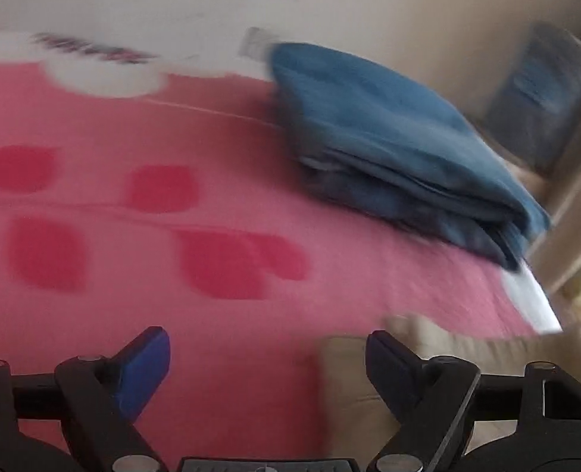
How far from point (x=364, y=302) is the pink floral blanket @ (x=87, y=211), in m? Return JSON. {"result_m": 0.157}
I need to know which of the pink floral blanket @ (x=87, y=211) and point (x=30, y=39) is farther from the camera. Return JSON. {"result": "point (x=30, y=39)"}
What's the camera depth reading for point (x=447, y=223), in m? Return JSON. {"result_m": 0.316}
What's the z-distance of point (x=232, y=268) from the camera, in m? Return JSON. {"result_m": 0.225}
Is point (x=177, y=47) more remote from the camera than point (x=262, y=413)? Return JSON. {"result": true}
